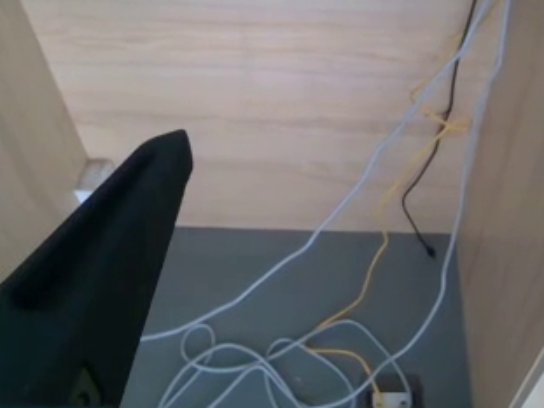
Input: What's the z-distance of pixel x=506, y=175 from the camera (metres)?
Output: 0.811 metres
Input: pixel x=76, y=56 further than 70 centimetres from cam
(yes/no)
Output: Yes
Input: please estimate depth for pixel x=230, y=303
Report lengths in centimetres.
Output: 117.3 centimetres
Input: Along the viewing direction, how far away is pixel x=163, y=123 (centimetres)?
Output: 111.2 centimetres
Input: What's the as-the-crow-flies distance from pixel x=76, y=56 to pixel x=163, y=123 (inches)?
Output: 7.1 inches
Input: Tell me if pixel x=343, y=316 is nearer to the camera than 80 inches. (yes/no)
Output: Yes
